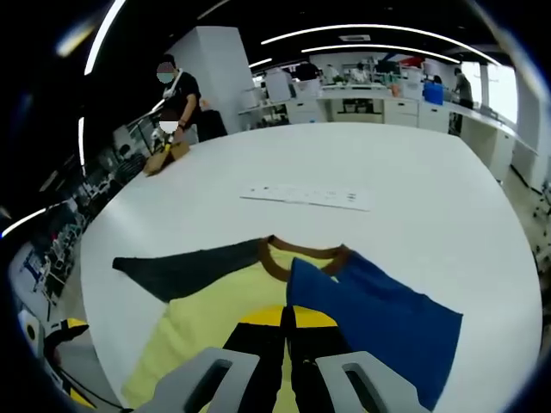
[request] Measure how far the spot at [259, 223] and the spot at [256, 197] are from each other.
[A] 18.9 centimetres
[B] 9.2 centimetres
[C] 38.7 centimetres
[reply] B
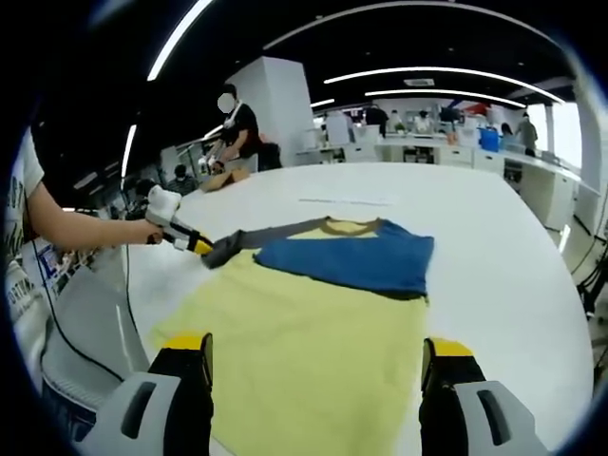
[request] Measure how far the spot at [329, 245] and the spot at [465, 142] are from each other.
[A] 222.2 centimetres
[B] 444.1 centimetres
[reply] A
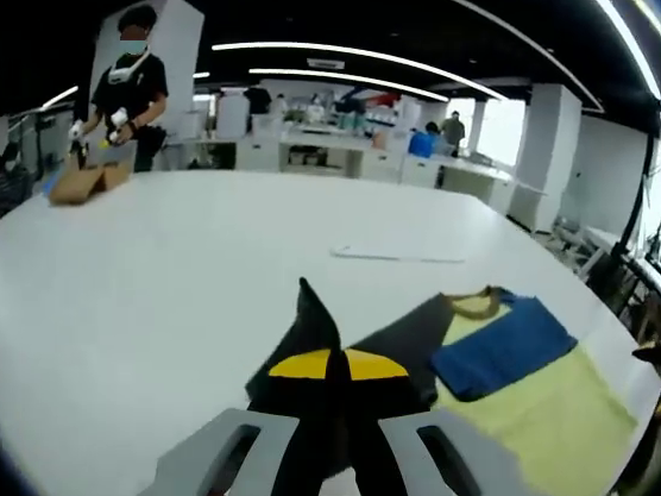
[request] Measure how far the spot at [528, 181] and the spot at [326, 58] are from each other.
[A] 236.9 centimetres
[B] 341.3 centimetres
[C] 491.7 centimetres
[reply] C
